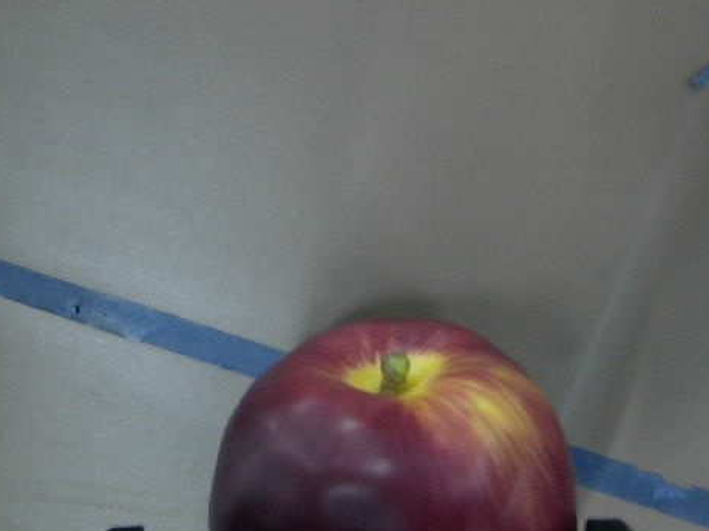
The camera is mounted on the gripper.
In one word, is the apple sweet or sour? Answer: Unknown
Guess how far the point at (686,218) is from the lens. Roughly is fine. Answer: 0.18 m.
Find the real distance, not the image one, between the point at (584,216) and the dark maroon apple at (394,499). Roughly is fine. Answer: 0.09 m.
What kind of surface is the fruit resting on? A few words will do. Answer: A plain grayish-brown surface with blue tape
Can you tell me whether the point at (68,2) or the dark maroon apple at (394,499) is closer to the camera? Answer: The dark maroon apple at (394,499).
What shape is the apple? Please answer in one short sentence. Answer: The apple is roundish, with a dip at the top around its stem.
